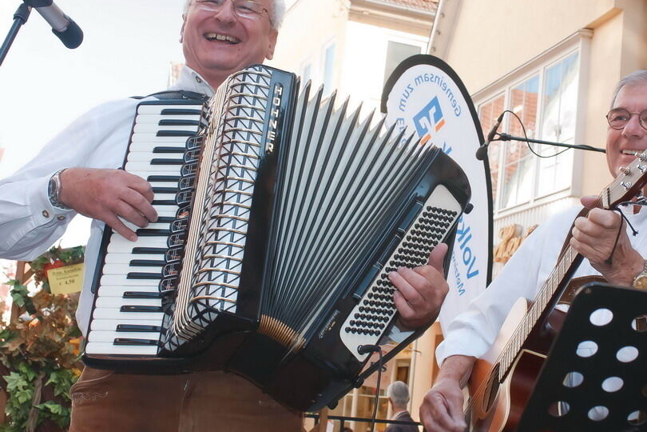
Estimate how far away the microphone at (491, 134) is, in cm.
478.9
